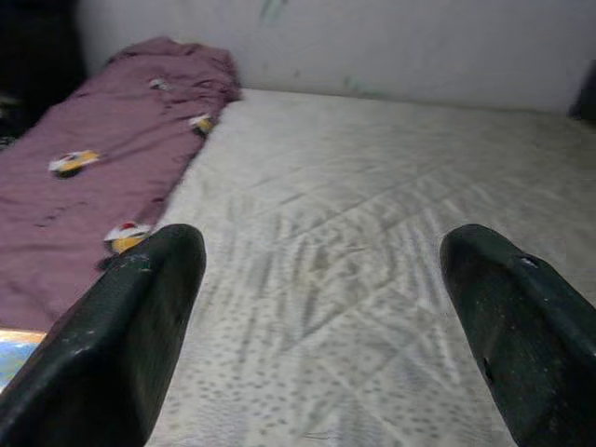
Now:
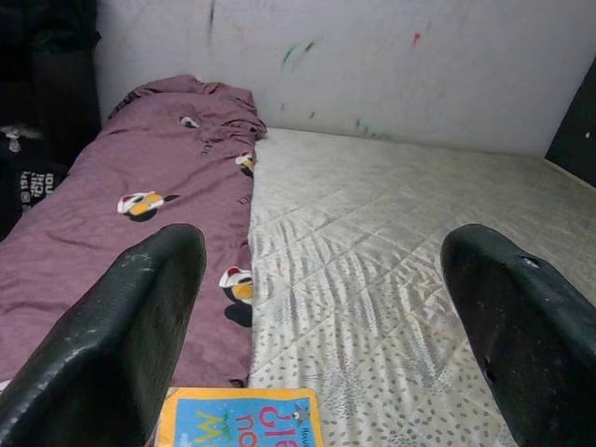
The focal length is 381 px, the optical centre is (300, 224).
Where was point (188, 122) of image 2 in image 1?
[156, 84]
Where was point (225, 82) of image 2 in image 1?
[202, 42]
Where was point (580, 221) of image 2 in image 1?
[582, 184]
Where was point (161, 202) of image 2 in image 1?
[92, 160]
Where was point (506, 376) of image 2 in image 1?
on the gripper
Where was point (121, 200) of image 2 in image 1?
[56, 159]
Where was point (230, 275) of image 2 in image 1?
[122, 229]
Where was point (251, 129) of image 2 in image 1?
[221, 90]
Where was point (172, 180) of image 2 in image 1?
[116, 140]
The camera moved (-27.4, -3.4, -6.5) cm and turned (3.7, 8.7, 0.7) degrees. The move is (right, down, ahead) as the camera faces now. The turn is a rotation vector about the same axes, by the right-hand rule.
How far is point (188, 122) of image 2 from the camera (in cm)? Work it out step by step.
Match in image 1: (156, 84)
Lens distortion: small
Corrected for the turn = (156, 84) rotated by (-3.7, -8.7, -0.7) degrees = (88, 105)
Parallax in x = 88 - 188 = -100 px
Pixels from centre = 88 - 300 = -212 px
Depth = (focal length · move right - pixels from centre · move ahead) / parallax = (381 · (-27.4) - (-212) · (-6.5)) / (-100) = (-10439.4 - 1378) / (-100) = -11817.4 / (-100) = 118.2 cm
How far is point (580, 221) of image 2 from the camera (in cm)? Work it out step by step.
Match in image 1: (582, 184)
Lens distortion: small
Corrected for the turn = (582, 184) rotated by (-3.7, -8.7, -0.7) degrees = (500, 209)
Parallax in x = 500 - 580 = -80 px
Pixels from centre = 500 - 300 = 200 px
Depth = (focal length · move right - pixels from centre · move ahead) / parallax = (381 · (-27.4) - 200 · (-6.5)) / (-80) = (-10439.4 - (-1300)) / (-80) = -9139.4 / (-80) = 114.2 cm
